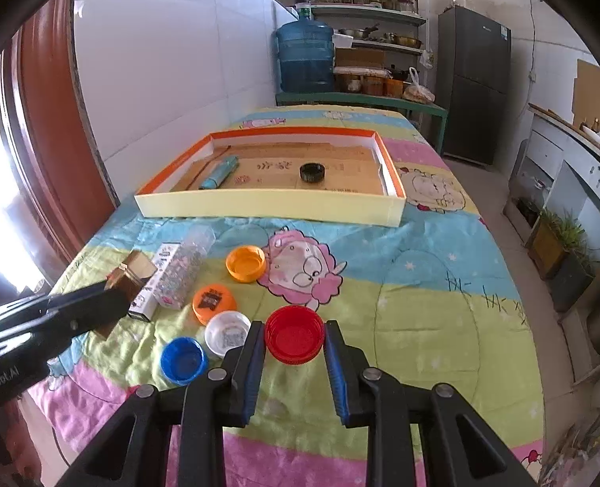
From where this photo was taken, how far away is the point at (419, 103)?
It's about 91.4 cm away.
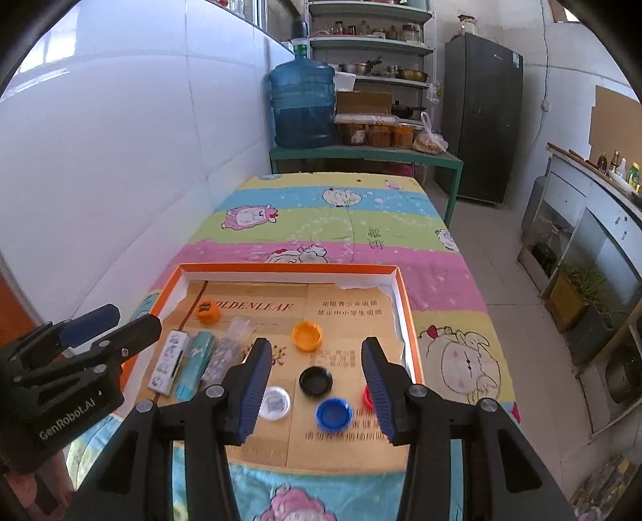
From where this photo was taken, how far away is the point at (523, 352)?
It's about 73.2 cm away.
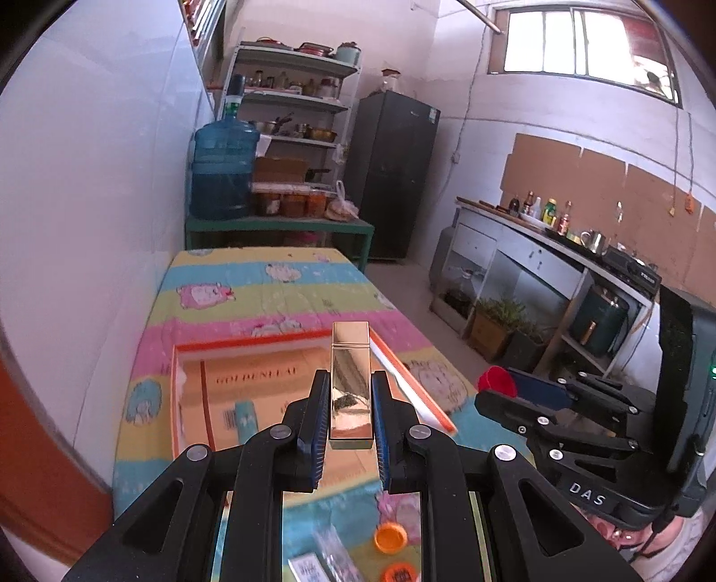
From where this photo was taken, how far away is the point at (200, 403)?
It's about 27.8 cm away.
